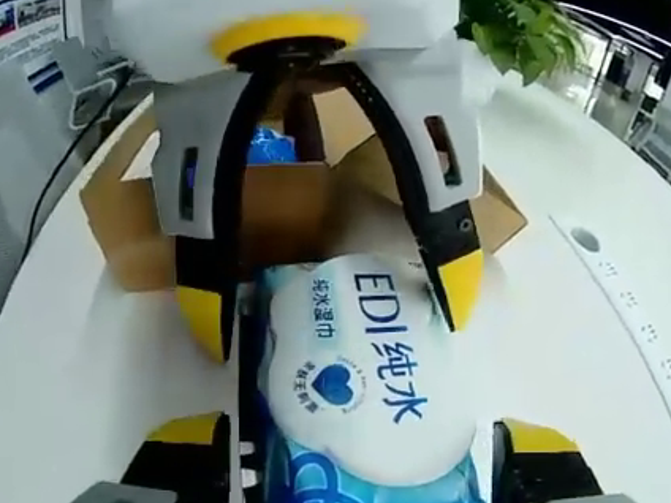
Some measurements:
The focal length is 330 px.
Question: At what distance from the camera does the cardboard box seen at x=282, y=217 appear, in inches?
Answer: 7.6 inches

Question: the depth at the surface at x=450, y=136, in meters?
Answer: 0.103 meters

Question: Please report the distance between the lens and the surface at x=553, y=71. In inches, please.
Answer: 17.3 inches

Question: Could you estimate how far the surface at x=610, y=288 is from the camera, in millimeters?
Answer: 242 millimeters

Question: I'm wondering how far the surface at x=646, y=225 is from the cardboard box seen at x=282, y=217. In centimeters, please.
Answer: 51.9 centimeters

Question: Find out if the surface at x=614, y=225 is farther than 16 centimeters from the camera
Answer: yes

